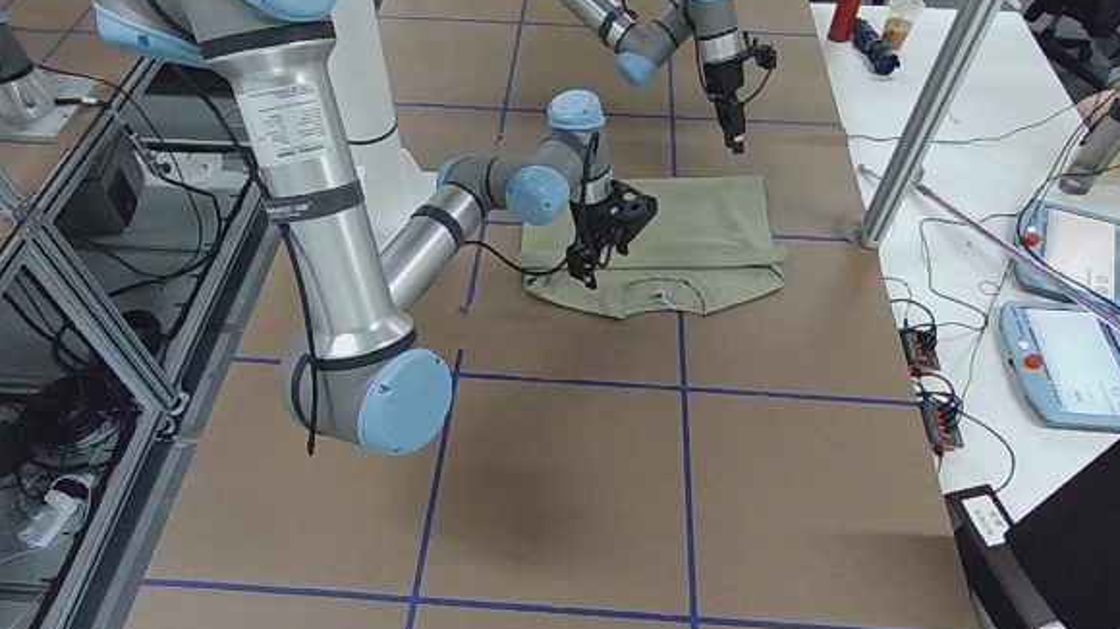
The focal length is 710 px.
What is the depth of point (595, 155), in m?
0.991
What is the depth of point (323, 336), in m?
0.720
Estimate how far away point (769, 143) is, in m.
1.632
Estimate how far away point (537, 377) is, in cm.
124.7
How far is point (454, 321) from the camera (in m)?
1.320
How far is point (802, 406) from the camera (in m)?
1.217
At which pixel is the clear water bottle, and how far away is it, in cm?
(1105, 136), 164.3 cm
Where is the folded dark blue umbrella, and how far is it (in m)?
(866, 39), 2.025 m
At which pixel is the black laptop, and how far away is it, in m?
(1099, 546), 0.861 m
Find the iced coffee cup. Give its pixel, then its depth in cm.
(902, 12), 202.3 cm
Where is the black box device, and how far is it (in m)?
(111, 195), 2.430 m
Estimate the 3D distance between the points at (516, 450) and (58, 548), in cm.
140.3
